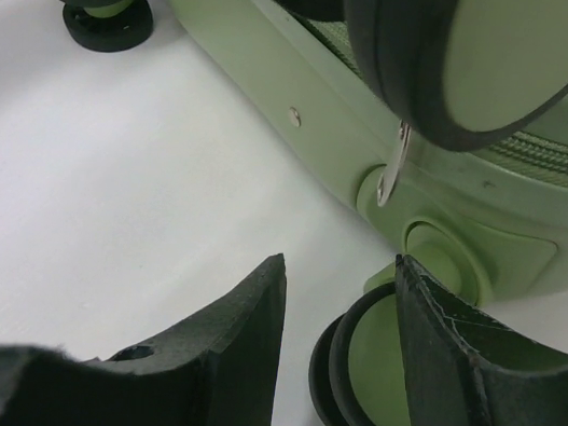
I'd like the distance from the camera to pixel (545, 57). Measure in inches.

About 2.3 inches

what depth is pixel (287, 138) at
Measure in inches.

About 10.1 inches

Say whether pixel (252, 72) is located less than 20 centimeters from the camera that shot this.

No

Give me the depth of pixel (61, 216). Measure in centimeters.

About 24.3 centimeters

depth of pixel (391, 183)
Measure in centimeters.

About 16.0 centimeters

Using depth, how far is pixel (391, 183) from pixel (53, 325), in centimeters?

About 15.4 centimeters

